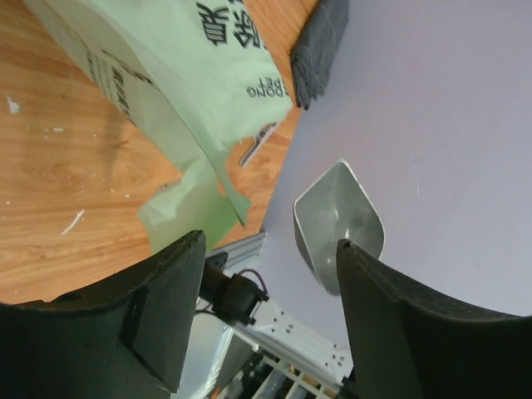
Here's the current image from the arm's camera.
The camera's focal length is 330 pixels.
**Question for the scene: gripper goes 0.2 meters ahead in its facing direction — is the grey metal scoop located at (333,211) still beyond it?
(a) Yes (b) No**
b

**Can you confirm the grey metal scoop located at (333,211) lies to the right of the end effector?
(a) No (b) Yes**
b

